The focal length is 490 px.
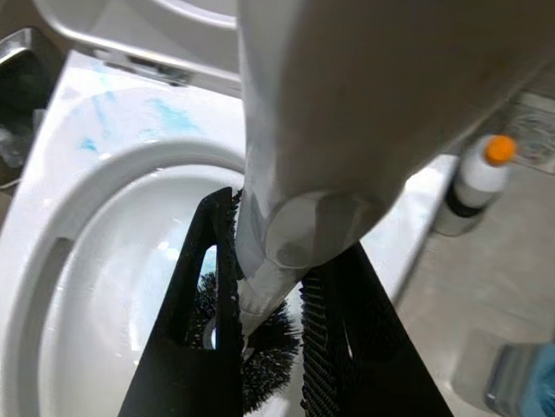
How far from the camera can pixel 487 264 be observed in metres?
0.838

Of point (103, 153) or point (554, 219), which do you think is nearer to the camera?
point (103, 153)

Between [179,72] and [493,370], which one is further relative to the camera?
[493,370]

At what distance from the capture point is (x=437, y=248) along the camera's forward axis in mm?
856

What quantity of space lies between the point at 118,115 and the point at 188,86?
7.8 cm

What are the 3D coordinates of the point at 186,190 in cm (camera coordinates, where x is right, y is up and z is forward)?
(-10.7, 2.2, 56.8)

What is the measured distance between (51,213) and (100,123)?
0.348 feet

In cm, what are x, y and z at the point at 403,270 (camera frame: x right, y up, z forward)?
(10.7, -5.3, 43.6)

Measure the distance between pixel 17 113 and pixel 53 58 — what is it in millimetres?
143

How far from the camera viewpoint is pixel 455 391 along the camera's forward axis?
0.792m

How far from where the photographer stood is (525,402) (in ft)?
2.037

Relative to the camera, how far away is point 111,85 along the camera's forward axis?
19.82 inches

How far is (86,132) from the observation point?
1.625 feet

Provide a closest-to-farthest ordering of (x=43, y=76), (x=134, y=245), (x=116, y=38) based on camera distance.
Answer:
(x=116, y=38), (x=134, y=245), (x=43, y=76)

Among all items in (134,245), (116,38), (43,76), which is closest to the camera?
(116,38)

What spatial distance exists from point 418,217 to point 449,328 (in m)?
0.446

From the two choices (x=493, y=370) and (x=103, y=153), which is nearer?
(x=103, y=153)

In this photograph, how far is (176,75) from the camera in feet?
1.577

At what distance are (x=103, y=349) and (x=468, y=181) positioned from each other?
1.627ft

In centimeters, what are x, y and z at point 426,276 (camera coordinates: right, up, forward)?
(24.5, -11.4, 84.6)

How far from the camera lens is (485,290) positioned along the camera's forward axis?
2.714 ft

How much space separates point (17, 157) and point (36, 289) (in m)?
0.266

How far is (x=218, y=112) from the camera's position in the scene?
1.585ft
